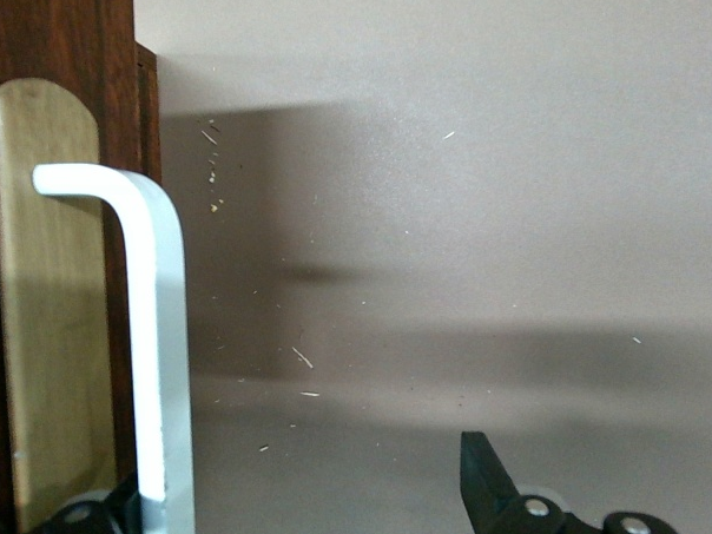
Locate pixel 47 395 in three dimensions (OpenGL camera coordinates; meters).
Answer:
(-0.081, -0.034, -0.119)

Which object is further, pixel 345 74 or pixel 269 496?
pixel 269 496

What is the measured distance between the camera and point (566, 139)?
9.08 inches

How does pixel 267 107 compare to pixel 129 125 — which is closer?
pixel 129 125

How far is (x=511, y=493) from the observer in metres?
0.11

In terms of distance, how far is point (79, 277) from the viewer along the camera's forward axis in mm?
127

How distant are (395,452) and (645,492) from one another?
13.2cm

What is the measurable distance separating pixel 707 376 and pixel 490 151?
157 mm

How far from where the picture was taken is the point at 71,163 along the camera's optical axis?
0.12 metres

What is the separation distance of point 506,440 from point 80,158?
0.24 m

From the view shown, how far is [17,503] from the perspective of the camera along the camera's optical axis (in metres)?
0.11

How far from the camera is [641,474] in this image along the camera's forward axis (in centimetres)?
23.5

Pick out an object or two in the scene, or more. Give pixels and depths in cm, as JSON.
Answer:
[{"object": "handle", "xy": [160, 341], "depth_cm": 10.9}]

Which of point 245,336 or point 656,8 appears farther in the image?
point 245,336

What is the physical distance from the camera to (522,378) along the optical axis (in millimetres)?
244

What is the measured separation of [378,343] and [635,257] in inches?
5.54

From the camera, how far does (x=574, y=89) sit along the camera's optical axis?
228mm

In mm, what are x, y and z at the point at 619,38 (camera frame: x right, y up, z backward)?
(129, 112, -222)
